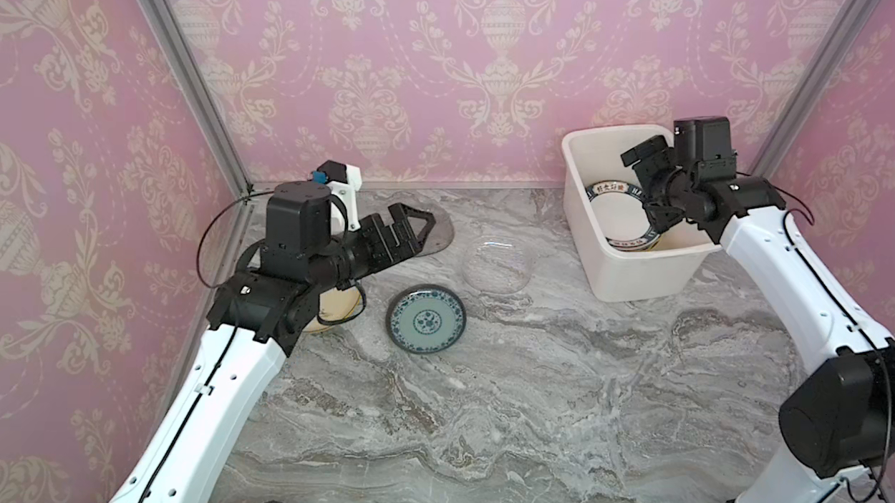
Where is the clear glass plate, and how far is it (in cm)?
(495, 268), 109.2 cm
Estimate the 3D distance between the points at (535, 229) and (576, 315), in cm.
22.9
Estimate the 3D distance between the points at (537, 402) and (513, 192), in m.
0.503
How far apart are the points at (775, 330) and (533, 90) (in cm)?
65.3
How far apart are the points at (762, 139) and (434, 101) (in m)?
0.728
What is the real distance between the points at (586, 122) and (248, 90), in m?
0.700
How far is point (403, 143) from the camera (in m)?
1.182
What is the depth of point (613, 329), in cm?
99.9
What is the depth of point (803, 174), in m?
1.107
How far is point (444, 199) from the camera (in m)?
1.217
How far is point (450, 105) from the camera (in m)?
1.104
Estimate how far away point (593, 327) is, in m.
1.003
